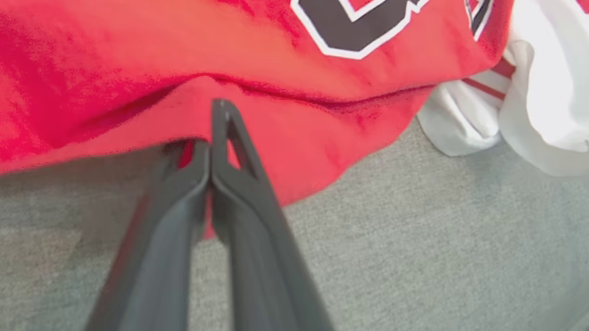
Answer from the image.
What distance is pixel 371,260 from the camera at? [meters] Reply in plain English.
Looking through the camera, pixel 371,260 is about 0.201 meters away.
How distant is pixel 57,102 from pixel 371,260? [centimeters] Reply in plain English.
Measured in 3D, the distance from pixel 371,260 to pixel 57,102 is 14.2 centimeters.
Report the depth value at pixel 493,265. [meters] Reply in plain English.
Relative to the camera, pixel 493,265 sits at a depth of 0.266 meters.
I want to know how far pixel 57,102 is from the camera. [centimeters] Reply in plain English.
The estimated depth of pixel 57,102 from the camera is 11.4 centimeters.
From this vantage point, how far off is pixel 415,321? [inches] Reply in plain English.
Pixel 415,321 lies at roughly 8.4 inches from the camera.
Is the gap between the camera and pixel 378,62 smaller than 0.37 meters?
yes
